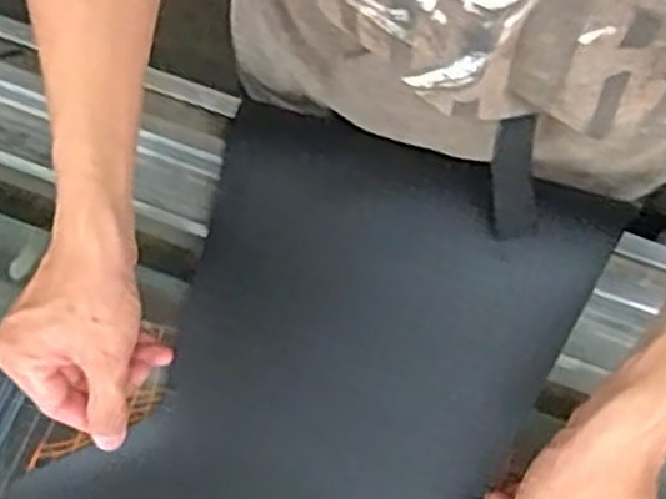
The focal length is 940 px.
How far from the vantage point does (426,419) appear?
570mm

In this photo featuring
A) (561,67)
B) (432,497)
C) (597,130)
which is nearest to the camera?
(561,67)

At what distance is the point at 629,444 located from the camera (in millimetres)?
470

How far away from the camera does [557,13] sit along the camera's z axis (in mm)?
375

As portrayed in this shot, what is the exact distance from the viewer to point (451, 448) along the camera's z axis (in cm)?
56.3

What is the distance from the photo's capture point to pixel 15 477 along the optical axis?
537 millimetres

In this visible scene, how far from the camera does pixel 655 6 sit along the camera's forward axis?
0.363 m

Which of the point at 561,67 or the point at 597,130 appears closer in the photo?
the point at 561,67

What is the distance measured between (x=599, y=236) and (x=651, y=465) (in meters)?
0.149

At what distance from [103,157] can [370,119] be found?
185 mm

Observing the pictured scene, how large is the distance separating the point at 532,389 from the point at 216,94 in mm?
283

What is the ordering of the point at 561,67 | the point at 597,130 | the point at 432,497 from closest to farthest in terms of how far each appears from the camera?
the point at 561,67
the point at 597,130
the point at 432,497

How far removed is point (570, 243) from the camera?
0.579 m

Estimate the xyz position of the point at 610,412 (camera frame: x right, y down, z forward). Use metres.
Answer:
(0.139, 0.082, 0.477)

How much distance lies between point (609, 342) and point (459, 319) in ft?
0.427

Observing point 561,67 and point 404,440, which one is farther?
point 404,440

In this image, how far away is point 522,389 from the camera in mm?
567

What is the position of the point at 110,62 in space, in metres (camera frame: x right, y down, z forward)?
(-0.113, -0.095, 0.477)

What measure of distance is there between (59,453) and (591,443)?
0.303 metres

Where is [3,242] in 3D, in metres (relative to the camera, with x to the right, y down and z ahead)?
(-0.218, -0.005, 0.609)

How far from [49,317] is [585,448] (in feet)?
0.952

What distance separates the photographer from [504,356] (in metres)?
0.574

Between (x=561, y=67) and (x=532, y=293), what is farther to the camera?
(x=532, y=293)
